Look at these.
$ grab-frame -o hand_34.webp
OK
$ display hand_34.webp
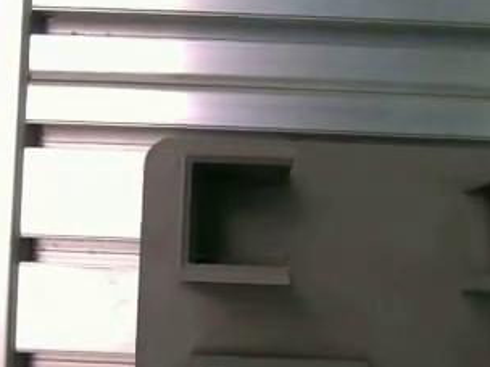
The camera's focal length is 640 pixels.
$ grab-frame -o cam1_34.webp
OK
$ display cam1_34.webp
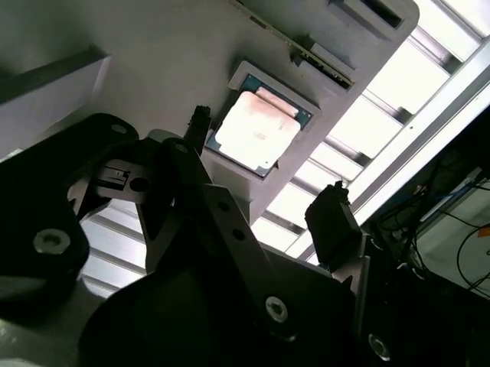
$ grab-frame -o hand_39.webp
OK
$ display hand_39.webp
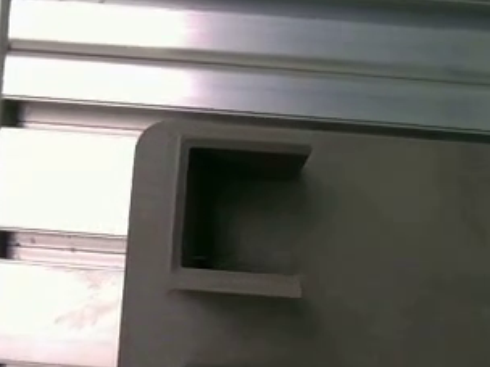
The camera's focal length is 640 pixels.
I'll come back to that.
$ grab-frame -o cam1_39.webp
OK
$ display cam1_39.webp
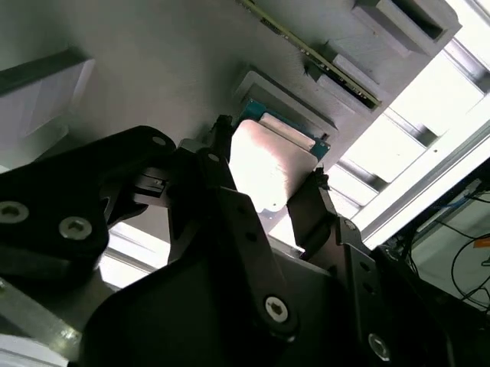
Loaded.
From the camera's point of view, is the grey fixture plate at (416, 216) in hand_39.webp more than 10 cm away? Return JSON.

{"answer": true}

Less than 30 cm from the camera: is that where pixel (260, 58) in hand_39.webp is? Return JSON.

{"answer": true}

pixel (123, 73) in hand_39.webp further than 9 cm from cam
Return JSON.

{"answer": true}

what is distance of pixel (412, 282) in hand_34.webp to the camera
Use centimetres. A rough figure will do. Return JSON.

{"answer_cm": 21}

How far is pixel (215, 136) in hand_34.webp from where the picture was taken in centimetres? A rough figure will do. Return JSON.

{"answer_cm": 23}

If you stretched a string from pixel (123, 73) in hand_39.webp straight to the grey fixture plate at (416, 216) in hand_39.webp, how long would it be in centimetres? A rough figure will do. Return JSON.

{"answer_cm": 10}

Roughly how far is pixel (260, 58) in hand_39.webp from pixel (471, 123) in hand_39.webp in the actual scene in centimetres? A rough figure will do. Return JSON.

{"answer_cm": 7}

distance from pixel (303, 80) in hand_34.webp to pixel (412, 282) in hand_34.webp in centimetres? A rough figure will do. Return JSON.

{"answer_cm": 8}

